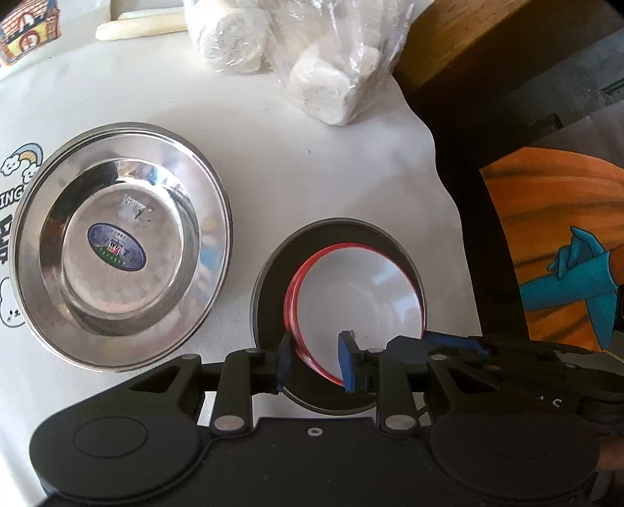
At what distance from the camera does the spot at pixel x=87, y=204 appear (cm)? 15.4 cm
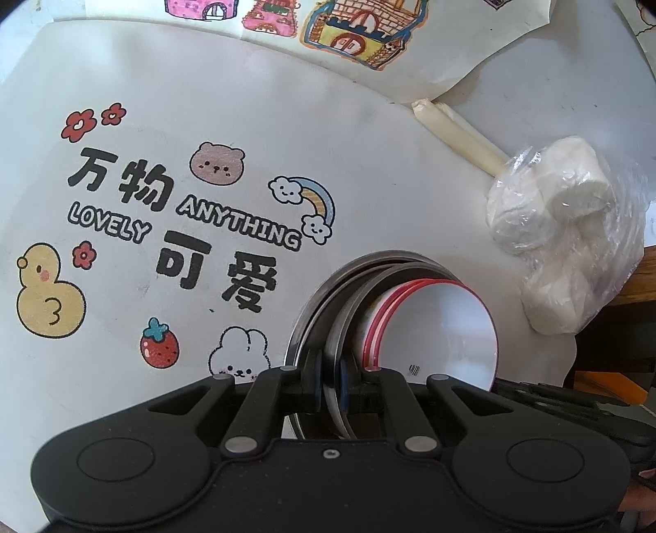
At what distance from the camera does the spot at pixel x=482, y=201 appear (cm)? 28.8 cm
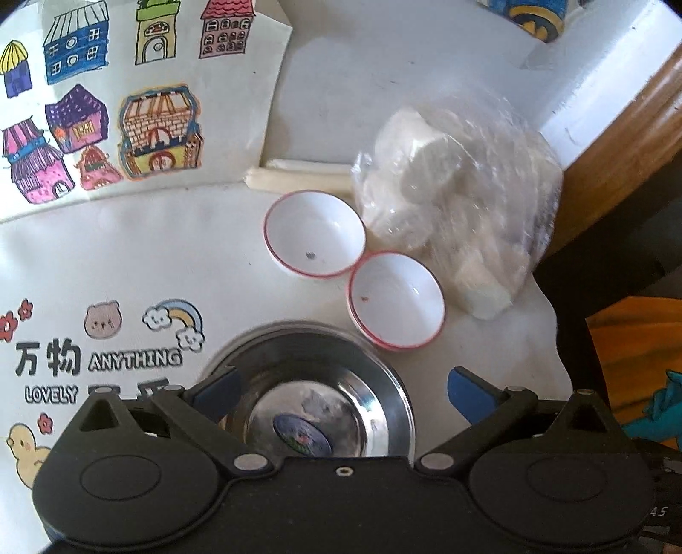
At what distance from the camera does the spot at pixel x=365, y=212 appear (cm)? 27.4 cm
